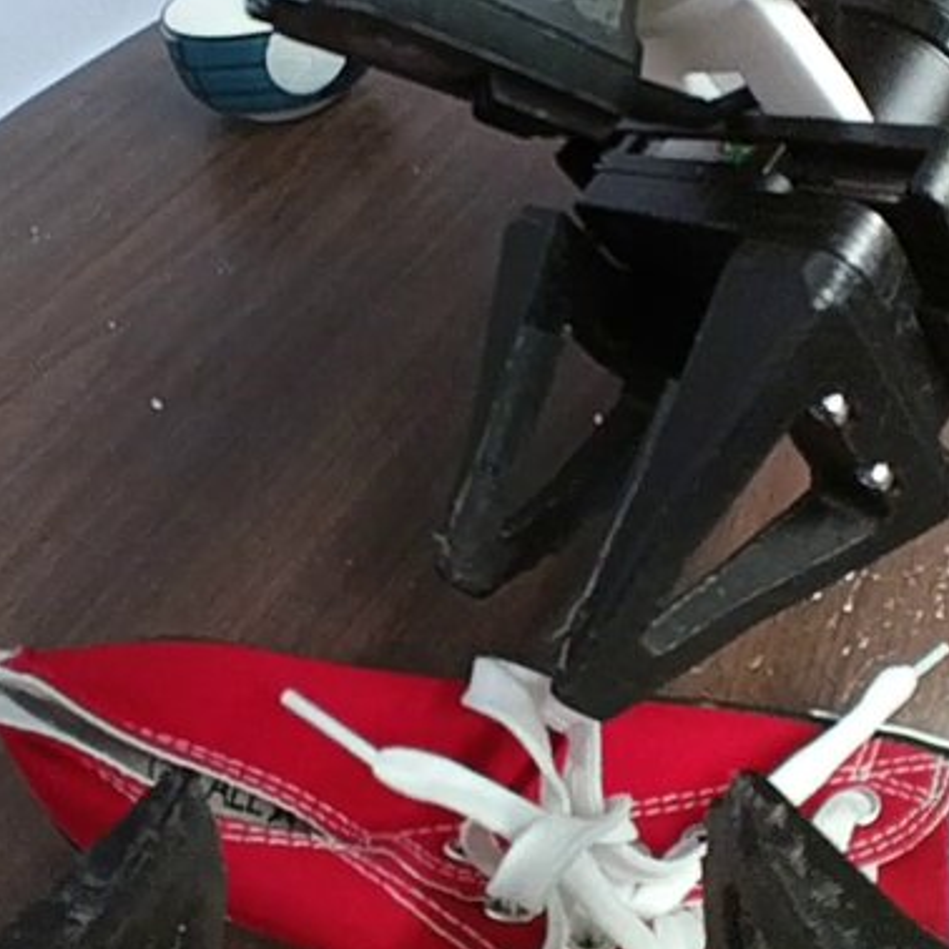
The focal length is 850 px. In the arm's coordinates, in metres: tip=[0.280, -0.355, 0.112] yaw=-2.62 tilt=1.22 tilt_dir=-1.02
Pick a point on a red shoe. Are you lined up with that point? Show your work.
Red shoe: at (463, 839)
Spot straight below the gripper: (484, 891)
Error right in the picture ≈ -0.004 m
Error up in the picture ≈ 0.011 m
Picture right, in the arm's axes = (cos(yaw), sin(yaw)) = (cos(-2.62), sin(-2.62)) = (-0.867, -0.498)
Picture up, in the arm's axes = (-sin(yaw), cos(yaw)) = (0.498, -0.867)
Move = error right × picture right + error up × picture up = -0.004 × (-0.867, -0.498) + 0.011 × (0.498, -0.867) = (0.009, -0.008) m
Goal = tip + move = (0.280, -0.355) + (0.009, -0.008) = (0.289, -0.363) m
Length of the move = √(0.009² + (-0.008)²) = 0.012 m
Lined up (within 0.02 m)? 0.012 < 0.02, so yes
